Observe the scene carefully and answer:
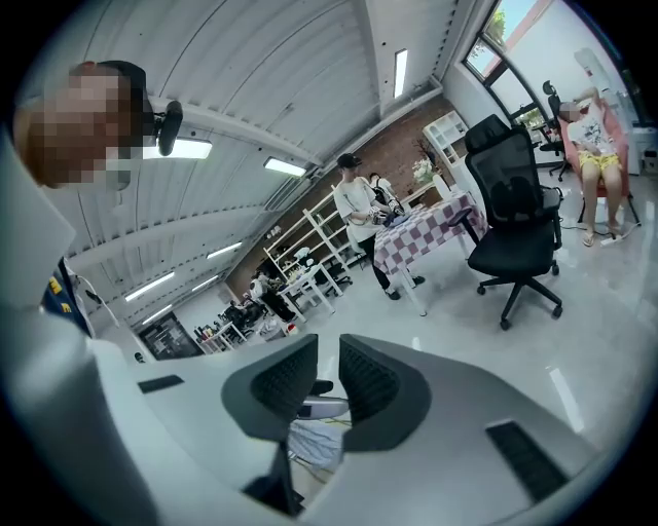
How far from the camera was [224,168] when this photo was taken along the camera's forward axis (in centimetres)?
204.9

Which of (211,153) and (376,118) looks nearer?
(211,153)

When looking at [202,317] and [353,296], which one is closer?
[353,296]

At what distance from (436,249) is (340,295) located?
1918mm

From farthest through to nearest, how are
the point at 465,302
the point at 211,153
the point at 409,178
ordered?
the point at 409,178, the point at 211,153, the point at 465,302

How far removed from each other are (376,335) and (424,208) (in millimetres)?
1352

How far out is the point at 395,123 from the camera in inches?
125.04

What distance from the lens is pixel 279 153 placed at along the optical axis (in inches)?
103.09

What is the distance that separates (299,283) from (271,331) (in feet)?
3.353

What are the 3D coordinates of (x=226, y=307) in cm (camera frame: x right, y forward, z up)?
(-377.7, 502.5, -180.8)

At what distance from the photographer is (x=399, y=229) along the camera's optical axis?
1177 mm

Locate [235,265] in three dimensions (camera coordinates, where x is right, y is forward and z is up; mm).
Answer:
(-3398, 5212, -234)

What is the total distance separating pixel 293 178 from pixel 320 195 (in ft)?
3.315

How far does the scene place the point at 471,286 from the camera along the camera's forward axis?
1.129 m

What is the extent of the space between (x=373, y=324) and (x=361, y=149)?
4346 millimetres

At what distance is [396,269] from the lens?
3.883 ft

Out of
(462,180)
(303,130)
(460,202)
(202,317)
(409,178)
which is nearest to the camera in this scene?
(460,202)

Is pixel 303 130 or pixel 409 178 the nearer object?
pixel 303 130

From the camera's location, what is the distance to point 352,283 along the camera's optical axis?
3.300 m

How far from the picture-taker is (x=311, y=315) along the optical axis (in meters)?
3.120

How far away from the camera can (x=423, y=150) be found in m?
3.188

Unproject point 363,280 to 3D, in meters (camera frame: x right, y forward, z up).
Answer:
(0.708, 3.043, -0.437)

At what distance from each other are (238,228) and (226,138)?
10.747 feet
